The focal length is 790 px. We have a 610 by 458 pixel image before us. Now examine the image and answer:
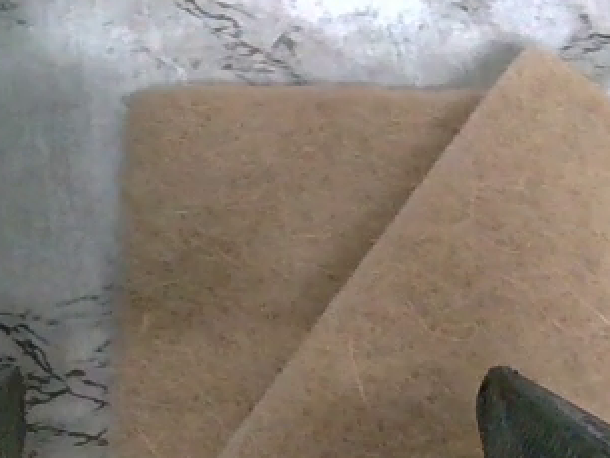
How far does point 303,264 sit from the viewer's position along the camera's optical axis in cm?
18.3

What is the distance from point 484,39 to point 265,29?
0.195 feet

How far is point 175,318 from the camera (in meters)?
0.177

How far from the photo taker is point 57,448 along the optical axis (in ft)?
0.565

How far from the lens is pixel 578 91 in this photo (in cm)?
19.7

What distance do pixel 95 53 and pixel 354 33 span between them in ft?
0.227

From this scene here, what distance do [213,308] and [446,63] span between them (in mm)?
94

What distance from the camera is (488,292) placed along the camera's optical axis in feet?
0.566

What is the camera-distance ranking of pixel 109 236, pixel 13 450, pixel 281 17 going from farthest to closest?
1. pixel 281 17
2. pixel 109 236
3. pixel 13 450

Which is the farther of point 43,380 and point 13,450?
point 43,380

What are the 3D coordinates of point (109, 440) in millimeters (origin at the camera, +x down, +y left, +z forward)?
(46, 43, 167)

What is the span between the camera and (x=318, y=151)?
0.194 m

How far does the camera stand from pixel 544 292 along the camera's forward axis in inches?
6.90

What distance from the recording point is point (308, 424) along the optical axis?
15.3cm

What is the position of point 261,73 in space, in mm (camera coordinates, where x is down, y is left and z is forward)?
(-41, 12, 212)

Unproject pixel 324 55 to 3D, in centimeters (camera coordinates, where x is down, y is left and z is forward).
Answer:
(-4.6, -0.5, 21.6)

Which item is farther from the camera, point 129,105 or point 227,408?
point 129,105

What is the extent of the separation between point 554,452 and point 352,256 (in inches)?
3.20

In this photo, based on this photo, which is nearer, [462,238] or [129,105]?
[462,238]

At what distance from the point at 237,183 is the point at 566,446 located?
105 mm

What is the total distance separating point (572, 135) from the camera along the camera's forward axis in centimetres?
19.2

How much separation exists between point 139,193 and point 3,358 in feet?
0.164

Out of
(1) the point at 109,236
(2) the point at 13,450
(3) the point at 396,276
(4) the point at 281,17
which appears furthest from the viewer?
(4) the point at 281,17
